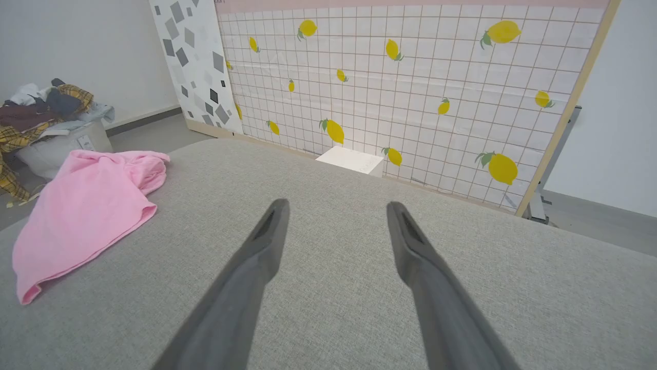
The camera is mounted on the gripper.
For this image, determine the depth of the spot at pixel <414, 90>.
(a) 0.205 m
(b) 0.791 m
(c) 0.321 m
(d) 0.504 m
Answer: b
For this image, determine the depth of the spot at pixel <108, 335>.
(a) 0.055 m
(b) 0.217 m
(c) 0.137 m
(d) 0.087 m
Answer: b
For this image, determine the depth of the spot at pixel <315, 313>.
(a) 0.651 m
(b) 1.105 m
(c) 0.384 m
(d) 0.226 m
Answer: d
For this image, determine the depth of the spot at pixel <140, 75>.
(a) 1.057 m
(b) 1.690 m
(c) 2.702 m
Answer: b
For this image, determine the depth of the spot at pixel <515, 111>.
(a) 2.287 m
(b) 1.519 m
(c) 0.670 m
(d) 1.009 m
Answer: c
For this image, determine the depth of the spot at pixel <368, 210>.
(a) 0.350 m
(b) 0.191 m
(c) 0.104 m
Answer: a
